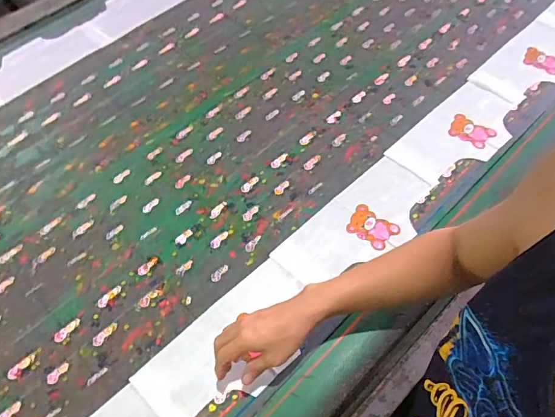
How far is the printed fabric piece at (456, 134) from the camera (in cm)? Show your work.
Edges: (414, 174), (501, 98)
Real size ~ 22.4 cm
Size in pixels = sqrt((501 - 414)**2 + (174 - 98)**2) = 116 px
Focal length ~ 400 px
Depth = focal length * real size / size in pixels = 400 * 22.4 / 116 = 77.2 cm
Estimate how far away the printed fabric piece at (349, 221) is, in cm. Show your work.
Edges: (298, 281), (420, 179)
Real size ~ 27.4 cm
Size in pixels = sqrt((420 - 298)**2 + (281 - 179)**2) = 159 px
Depth = focal length * real size / size in pixels = 400 * 27.4 / 159 = 68.9 cm
